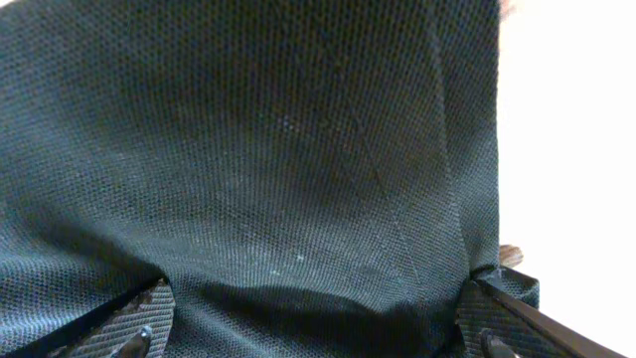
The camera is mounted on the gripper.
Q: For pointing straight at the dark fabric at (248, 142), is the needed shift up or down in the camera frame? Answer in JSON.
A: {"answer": "up"}
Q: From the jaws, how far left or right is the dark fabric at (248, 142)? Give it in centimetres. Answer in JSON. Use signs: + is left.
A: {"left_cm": 1.5}
